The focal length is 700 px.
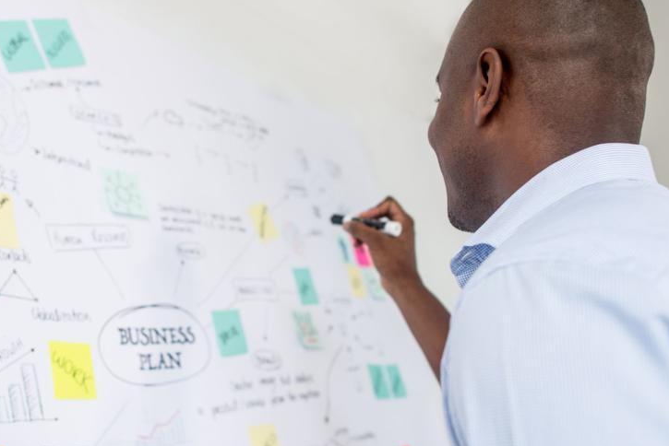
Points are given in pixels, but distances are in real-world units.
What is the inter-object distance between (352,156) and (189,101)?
52cm

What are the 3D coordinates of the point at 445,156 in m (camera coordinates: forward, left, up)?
(1.00, -0.15, 0.09)

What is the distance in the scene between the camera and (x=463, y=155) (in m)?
0.96

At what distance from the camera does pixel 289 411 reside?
45.7 inches

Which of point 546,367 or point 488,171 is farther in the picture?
point 488,171

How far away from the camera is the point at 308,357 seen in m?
1.25

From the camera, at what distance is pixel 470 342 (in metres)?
0.66

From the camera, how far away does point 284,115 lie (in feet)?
4.77

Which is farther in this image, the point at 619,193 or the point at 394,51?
the point at 394,51

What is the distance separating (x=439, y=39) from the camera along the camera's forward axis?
2.21m

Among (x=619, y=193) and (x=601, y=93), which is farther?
(x=601, y=93)

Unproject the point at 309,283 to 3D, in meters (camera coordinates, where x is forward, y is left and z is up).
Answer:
(1.33, 0.05, -0.12)

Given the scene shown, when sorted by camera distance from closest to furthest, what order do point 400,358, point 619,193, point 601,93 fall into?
point 619,193 < point 601,93 < point 400,358

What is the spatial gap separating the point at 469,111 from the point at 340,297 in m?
0.56

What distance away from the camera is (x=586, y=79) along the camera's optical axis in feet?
2.85

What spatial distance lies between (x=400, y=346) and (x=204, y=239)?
0.61 metres

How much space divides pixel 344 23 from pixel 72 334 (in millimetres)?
1204

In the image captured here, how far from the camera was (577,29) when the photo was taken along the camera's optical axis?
888mm

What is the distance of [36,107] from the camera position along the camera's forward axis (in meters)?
0.93

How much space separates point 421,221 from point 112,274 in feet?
3.42

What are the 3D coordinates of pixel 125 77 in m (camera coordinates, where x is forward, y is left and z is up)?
(1.10, 0.33, 0.23)

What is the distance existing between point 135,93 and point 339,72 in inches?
28.1

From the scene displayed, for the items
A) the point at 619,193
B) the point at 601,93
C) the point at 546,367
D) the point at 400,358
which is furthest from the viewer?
the point at 400,358
